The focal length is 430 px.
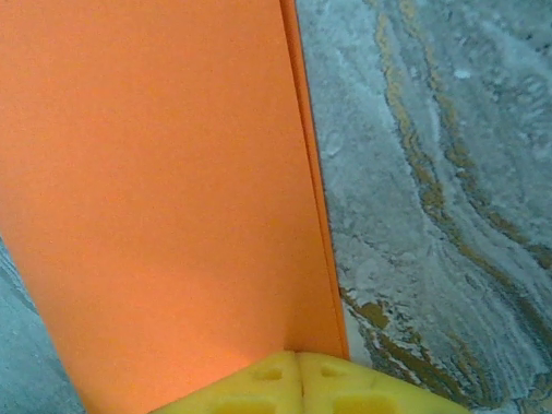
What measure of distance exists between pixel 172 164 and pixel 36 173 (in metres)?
0.044

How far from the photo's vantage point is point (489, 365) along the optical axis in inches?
2.77

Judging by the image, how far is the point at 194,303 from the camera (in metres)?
0.098

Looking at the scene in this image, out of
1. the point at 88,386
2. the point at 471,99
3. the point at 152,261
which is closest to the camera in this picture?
the point at 471,99

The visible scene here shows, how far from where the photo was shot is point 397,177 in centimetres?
6.5

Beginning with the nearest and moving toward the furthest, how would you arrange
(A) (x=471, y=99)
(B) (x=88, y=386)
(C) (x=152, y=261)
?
(A) (x=471, y=99) < (C) (x=152, y=261) < (B) (x=88, y=386)

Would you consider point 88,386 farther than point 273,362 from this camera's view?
Yes

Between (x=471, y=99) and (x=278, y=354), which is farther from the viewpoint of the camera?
(x=278, y=354)

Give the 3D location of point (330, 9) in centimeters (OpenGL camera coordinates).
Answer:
(0.8, 2.8, -6.0)

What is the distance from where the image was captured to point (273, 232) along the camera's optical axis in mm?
80

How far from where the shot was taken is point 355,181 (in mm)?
69

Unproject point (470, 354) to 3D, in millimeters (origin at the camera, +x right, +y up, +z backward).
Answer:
(34, -25, -71)

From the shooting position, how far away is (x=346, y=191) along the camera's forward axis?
7.0cm

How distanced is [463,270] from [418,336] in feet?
0.054

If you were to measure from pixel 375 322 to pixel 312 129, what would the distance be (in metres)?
0.037

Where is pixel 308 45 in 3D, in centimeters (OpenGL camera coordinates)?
(0.5, 2.4, -6.4)

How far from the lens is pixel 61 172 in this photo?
4.02 inches

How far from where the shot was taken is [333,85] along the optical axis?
0.211 feet

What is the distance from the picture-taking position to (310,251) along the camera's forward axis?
0.077 metres

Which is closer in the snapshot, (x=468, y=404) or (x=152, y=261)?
(x=468, y=404)

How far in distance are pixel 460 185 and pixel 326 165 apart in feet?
0.069

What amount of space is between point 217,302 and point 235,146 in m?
0.037

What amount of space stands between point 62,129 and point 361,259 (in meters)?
0.071
